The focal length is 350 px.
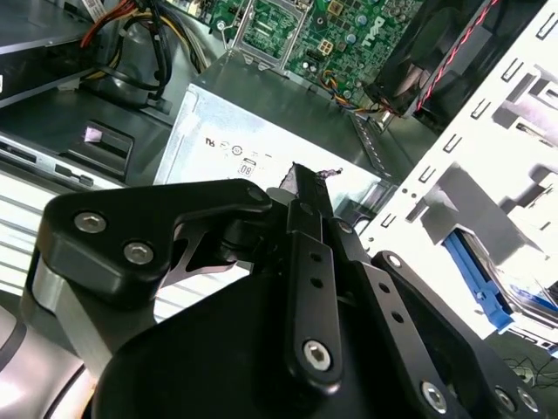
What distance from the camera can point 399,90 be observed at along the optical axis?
22.7 centimetres

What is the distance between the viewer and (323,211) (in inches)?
5.11

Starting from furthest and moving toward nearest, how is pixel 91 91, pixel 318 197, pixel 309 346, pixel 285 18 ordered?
pixel 91 91 > pixel 285 18 > pixel 318 197 > pixel 309 346

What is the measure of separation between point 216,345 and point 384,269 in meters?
0.068

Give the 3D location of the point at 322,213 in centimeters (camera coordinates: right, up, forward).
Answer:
(1.6, -0.2, 12.9)

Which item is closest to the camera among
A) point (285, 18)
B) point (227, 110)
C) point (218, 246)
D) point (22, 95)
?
point (218, 246)

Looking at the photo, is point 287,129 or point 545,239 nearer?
point 287,129

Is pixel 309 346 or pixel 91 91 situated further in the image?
pixel 91 91

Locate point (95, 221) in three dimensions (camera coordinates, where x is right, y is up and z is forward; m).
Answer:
(-0.040, -0.003, 0.075)

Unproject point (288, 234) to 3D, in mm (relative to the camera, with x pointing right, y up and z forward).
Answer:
(3, -8, 101)

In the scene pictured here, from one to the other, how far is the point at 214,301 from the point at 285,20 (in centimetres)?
28.7

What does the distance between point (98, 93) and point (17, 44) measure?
0.126m

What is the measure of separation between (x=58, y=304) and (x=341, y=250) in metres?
0.077

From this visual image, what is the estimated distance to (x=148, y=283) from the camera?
0.070 metres

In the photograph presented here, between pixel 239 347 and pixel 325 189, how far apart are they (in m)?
0.094

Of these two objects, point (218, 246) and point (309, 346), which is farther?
point (218, 246)

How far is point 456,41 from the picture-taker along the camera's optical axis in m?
0.173

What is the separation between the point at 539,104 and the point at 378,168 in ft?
0.744

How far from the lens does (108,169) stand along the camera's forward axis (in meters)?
0.224

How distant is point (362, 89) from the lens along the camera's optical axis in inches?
12.85

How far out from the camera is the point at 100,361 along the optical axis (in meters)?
0.065

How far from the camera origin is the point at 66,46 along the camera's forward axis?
0.877 feet

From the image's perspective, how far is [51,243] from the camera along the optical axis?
0.069 metres
